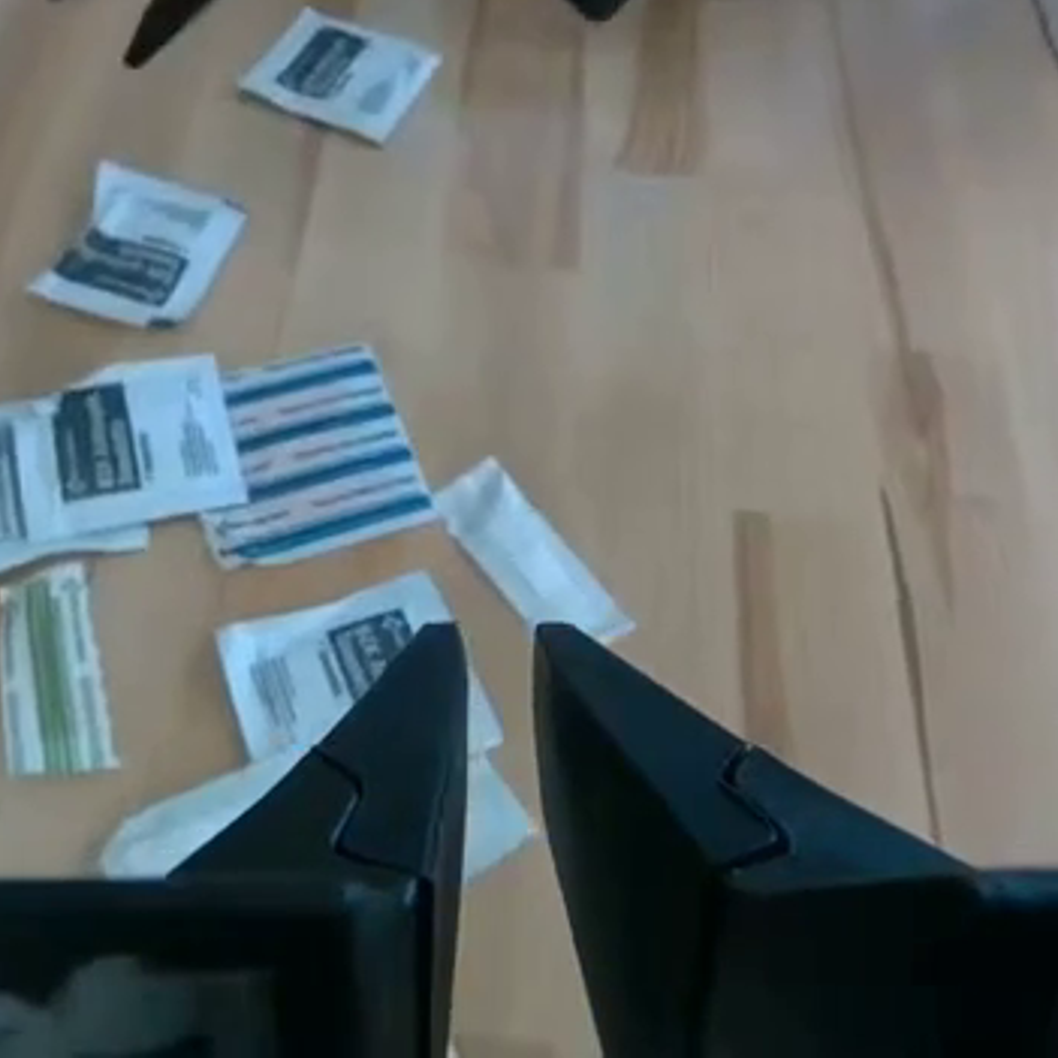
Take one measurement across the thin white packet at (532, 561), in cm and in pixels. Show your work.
Actual size ≈ 2.1 cm
Edges: (501, 589), (558, 540)
Size in the image = sqrt((558 - 501)^2 + (589 - 540)^2) = 75 px
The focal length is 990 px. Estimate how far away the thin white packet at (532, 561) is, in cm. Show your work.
Distance = focal length * actual size / size in the image = 990 * 2.1 / 75 = 27.7 cm
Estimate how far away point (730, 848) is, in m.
0.061
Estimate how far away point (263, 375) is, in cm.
28.0
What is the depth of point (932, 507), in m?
0.272
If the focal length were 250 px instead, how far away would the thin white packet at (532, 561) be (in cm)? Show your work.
Distance = focal length * actual size / size in the image = 250 * 2.1 / 75 = 7.0 cm
